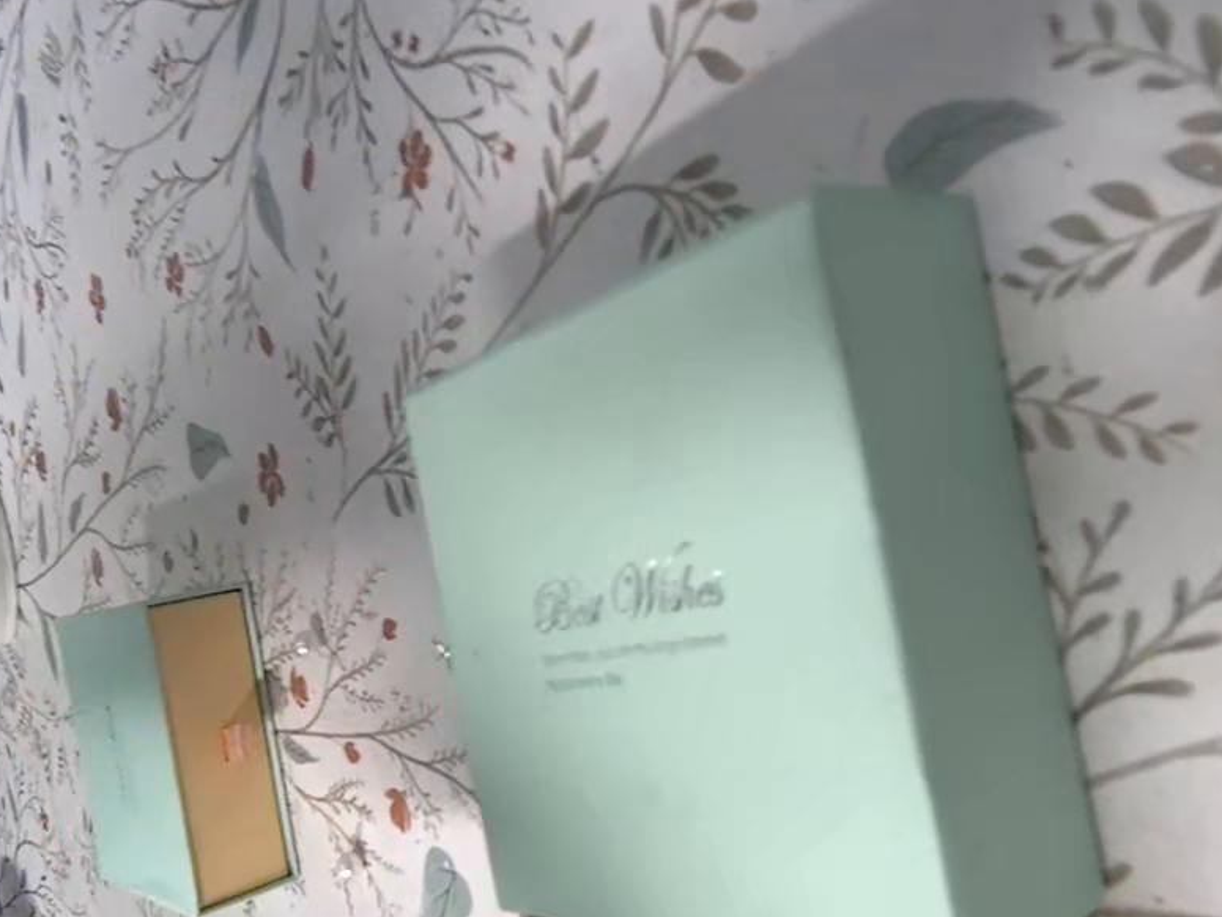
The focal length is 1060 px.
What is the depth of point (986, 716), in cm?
13.4
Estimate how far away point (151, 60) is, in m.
0.343
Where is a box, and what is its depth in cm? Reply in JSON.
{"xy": [758, 679], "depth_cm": 14.2}
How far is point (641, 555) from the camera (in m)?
0.156
